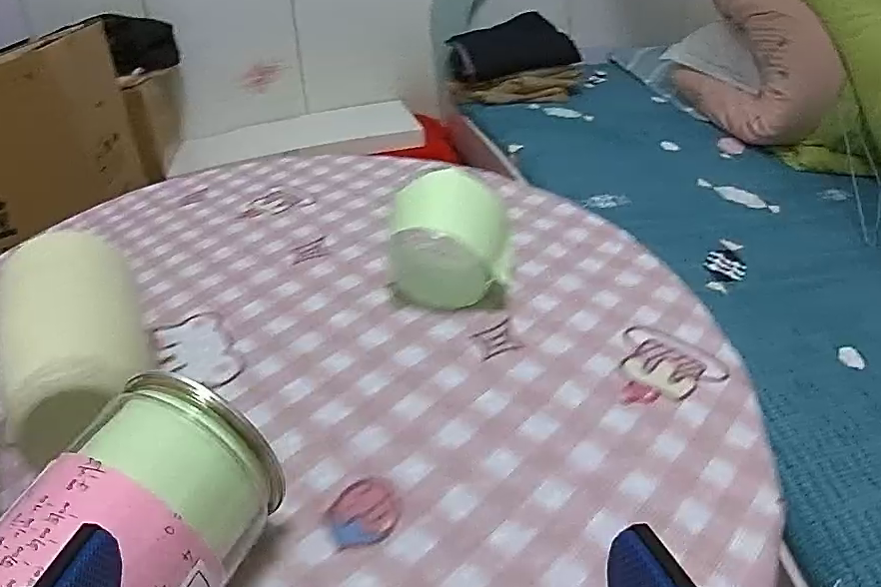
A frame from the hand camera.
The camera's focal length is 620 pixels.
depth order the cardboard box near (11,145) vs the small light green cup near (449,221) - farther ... the cardboard box
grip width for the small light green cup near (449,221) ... 59 millimetres
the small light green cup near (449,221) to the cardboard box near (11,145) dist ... 951 millimetres
